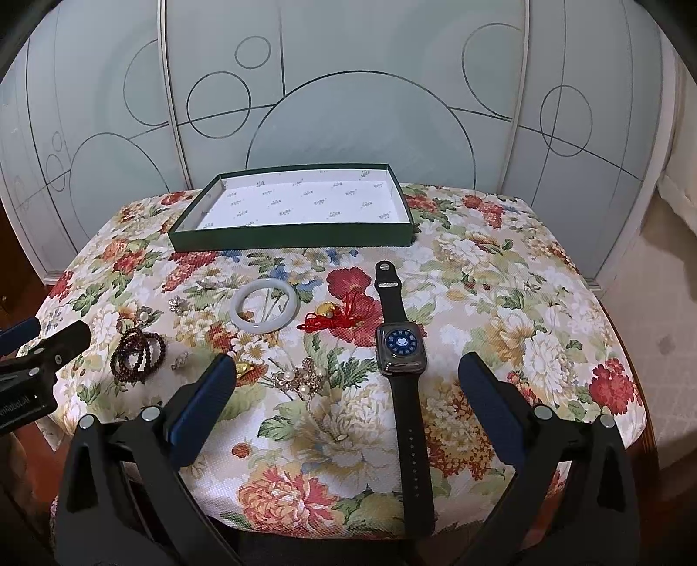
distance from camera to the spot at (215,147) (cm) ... 46.5
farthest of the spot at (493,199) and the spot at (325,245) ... spot at (493,199)
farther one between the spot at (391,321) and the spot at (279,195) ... spot at (279,195)
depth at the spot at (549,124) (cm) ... 40.3
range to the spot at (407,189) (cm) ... 45.6
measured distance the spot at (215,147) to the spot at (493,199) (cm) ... 57.6
